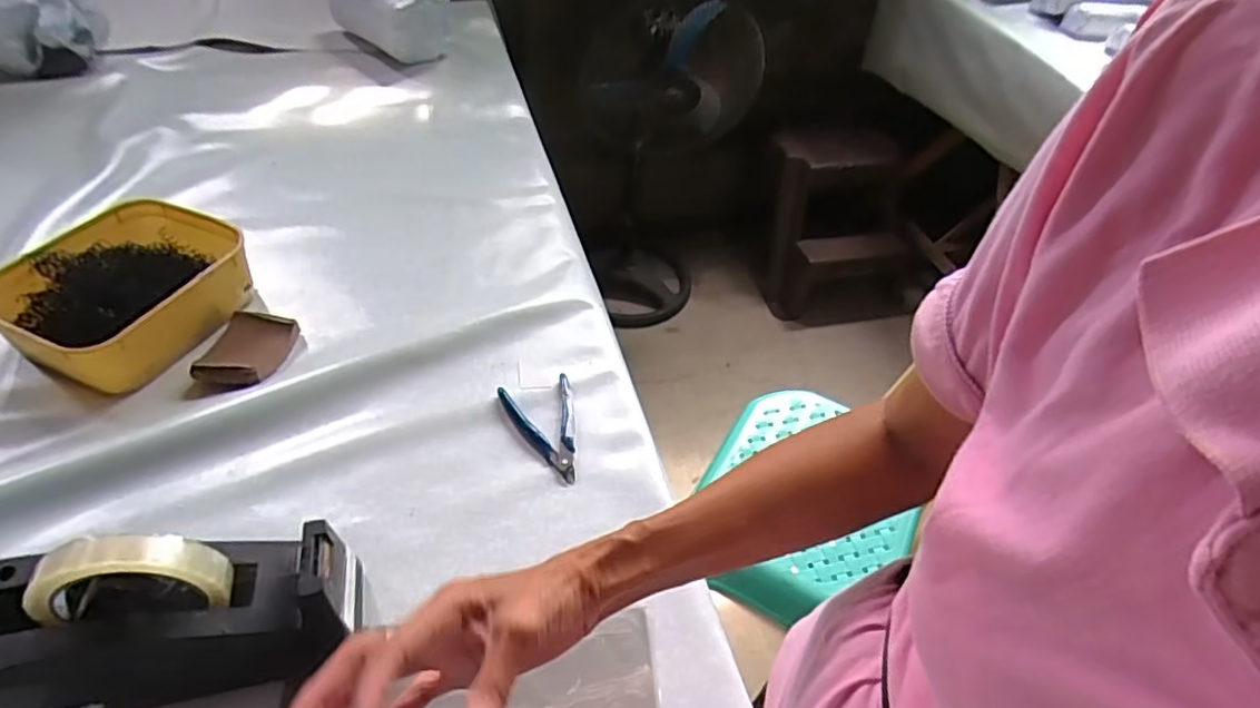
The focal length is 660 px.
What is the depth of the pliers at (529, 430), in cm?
62.0
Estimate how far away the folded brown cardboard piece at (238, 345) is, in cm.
64.8
